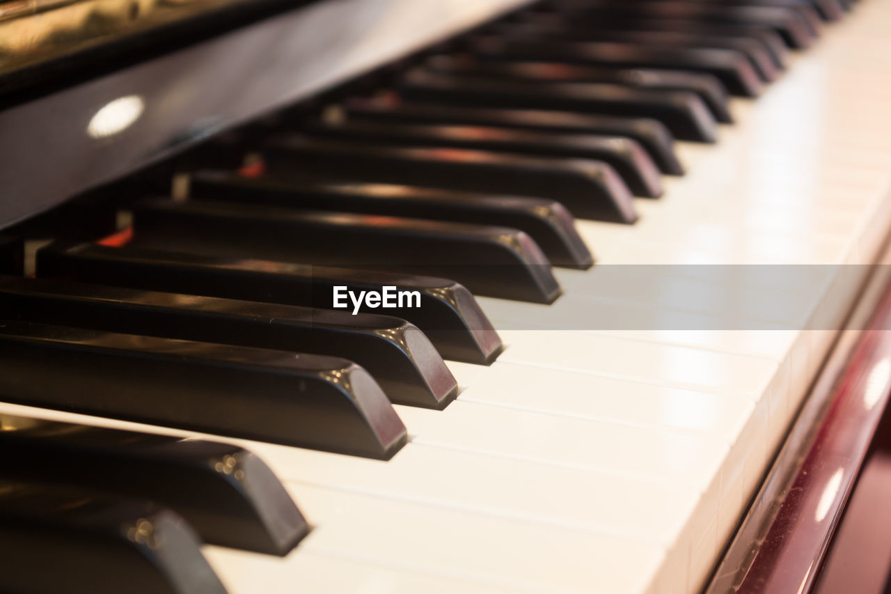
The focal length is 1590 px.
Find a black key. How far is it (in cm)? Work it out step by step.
Pixel: (282, 288)
Edge pixels: (40, 253), (489, 324)
Apparent span = sqrt((489 - 40)^2 + (324 - 253)^2) = 455 px
True span: about 7.5 cm
Distance = focal length * true span / apparent span = 1590 * 7.5 / 455 = 26.2 cm
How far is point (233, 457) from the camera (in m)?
0.210
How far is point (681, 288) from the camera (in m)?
0.282
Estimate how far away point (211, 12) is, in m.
0.314
